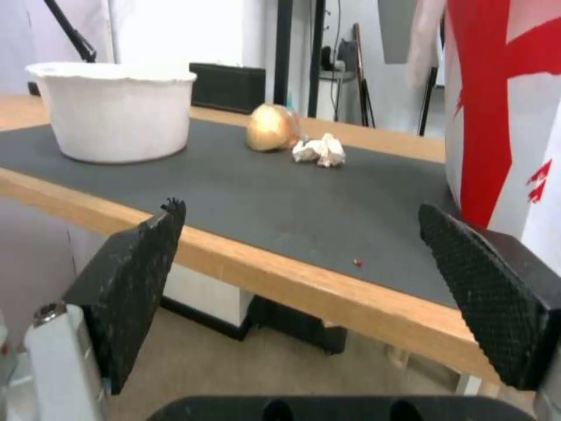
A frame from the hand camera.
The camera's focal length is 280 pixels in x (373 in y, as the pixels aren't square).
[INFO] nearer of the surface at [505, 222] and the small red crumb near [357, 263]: surface at [505, 222]
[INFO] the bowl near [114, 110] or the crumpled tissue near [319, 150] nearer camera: bowl
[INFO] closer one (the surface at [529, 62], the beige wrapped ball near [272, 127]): surface at [529, 62]
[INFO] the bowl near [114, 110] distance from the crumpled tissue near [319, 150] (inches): 12.1
